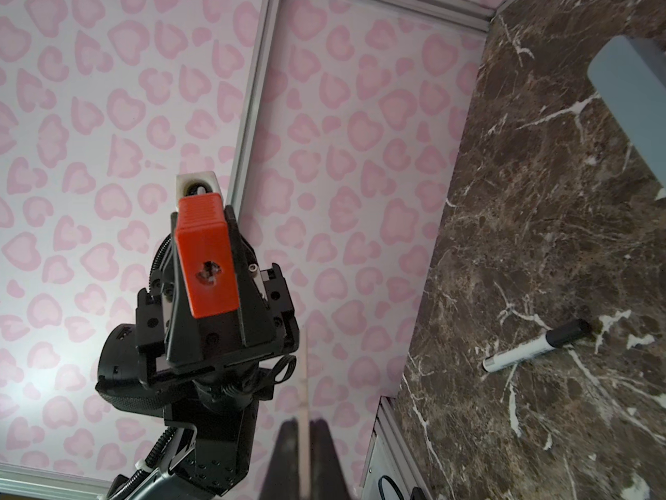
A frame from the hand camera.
> depth of the spot at pixel column 245, row 452
Measure in centimetres.
31.0 cm
> What distance is the spot at pixel column 424, row 388 from the camera at (centimetres)?
60.9 cm
> Camera distance of the spot at pixel column 301, row 195 (centimetres)?
69.7 cm
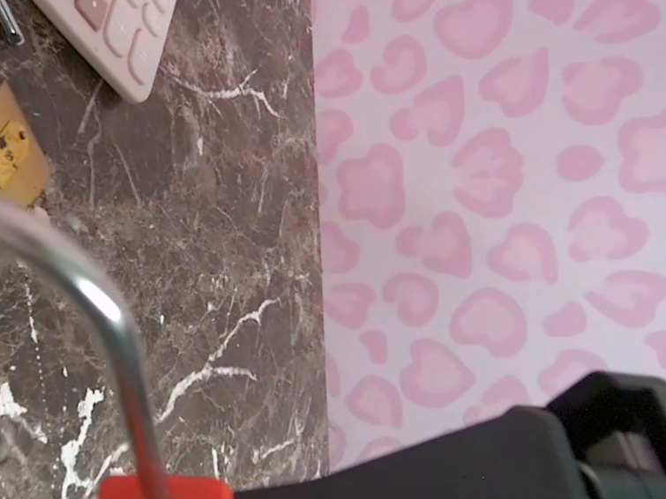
> depth of the spot at pixel column 390, row 492
Measure in centimetres.
11.5 cm
> What distance is the spot at pixel column 431, row 382 from the camera at (centimetres)?
74.2 cm
> Camera distance of the spot at pixel column 550, row 498 (centimetres)?
11.6 cm
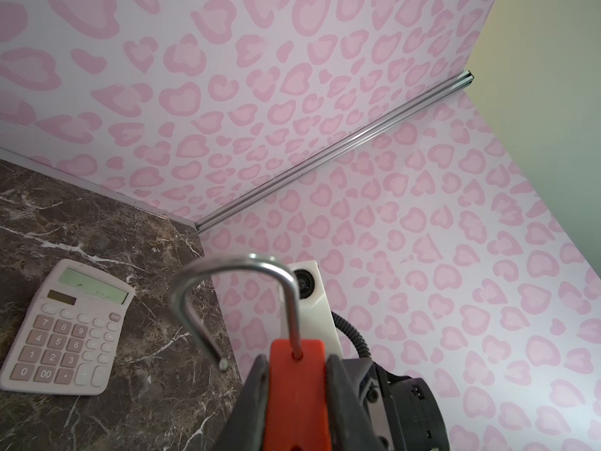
> depth of the red padlock at column 296, row 402
Measure in centimetres.
7.8 cm
> What distance is the spot at pixel column 13, row 248 from the camera at (centimetres)?
32.2 cm
> Camera distance of the spot at pixel column 549, row 256 (centimetres)?
66.3 cm
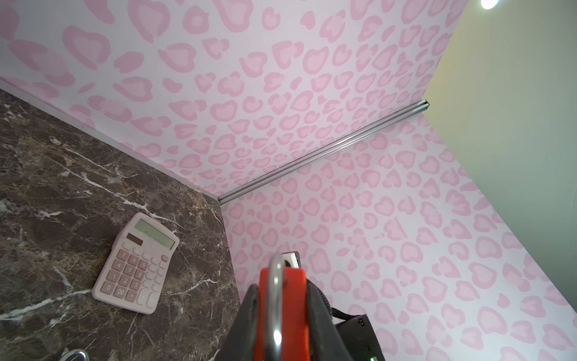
> depth of the pink calculator at column 137, row 262
Measure in centimetres.
37.7 cm
> What distance is the spot at pixel column 308, row 211 from the camera at (centimetres)?
83.1 cm
> Camera distance of the spot at pixel column 304, row 15 (centimetres)?
41.5 cm
